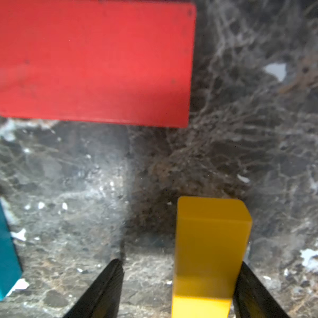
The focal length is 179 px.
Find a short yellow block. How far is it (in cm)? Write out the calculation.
Position in the image: (210, 242)
Endpoints: (174, 256), (243, 260)
Size in the image = √((243 - 174)² + (260 - 256)²) = 69 px
Physical size ≈ 2.8 cm
Distance from the camera = focal length · physical size / size in the image = 179 · 2.8 / 69 = 7.3 cm
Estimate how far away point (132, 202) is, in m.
0.084
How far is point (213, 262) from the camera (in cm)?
7.4
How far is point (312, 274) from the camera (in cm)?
10.0
